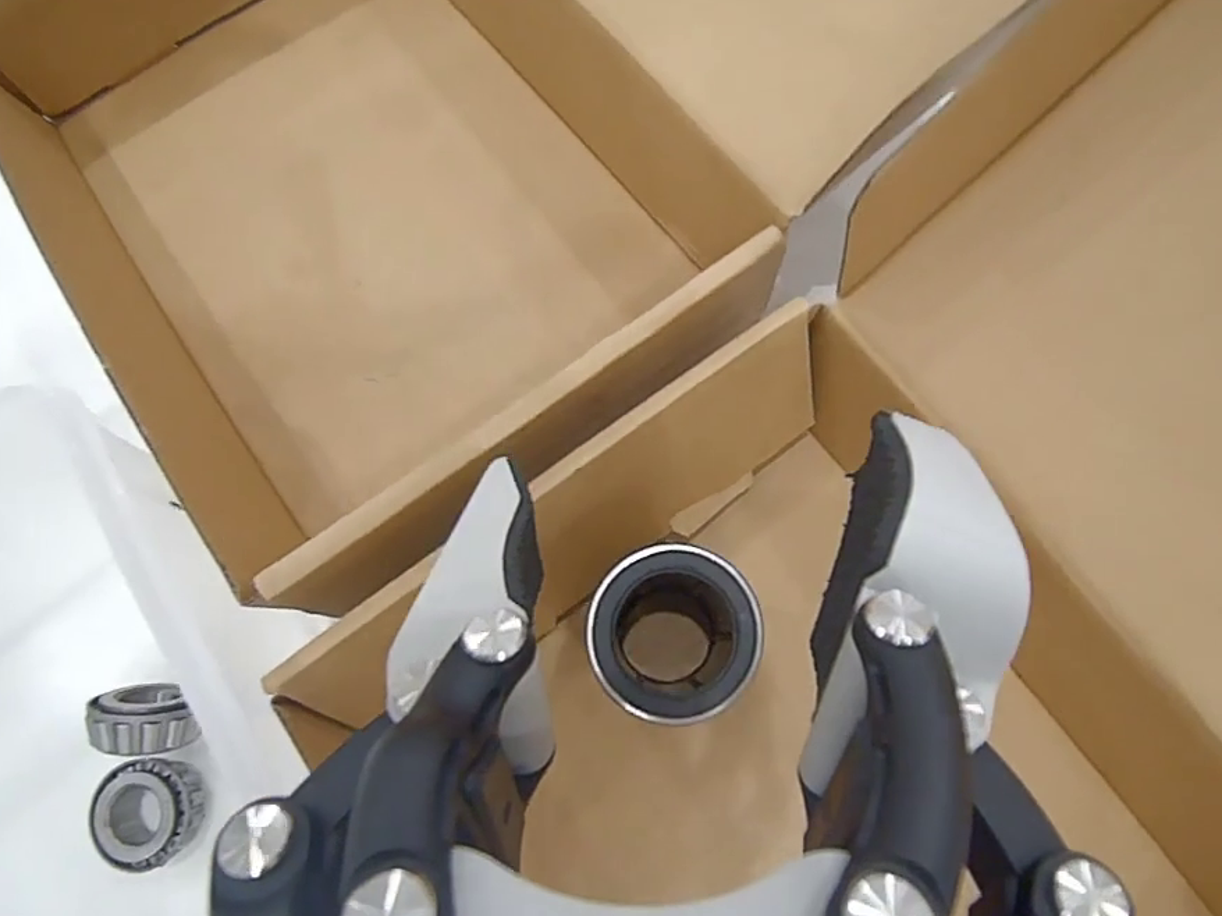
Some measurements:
(1) Toward which side of the image, left or right, must the hollow bearing at <144, 720> move to be horizontally centred?
Solution: right
(2) To put the dark cylindrical bearing at <688, 582> where the hollow bearing at <144, 720> is, should it go right or left in the photo?
Solution: left
(3) Is the dark cylindrical bearing at <688, 582> thinner than 8.6cm across? True or false?
Solution: true
(4) I need the image direction: is the dark cylindrical bearing at <688, 582> up or down from the hollow bearing at <144, 720> in this shot?
Solution: up
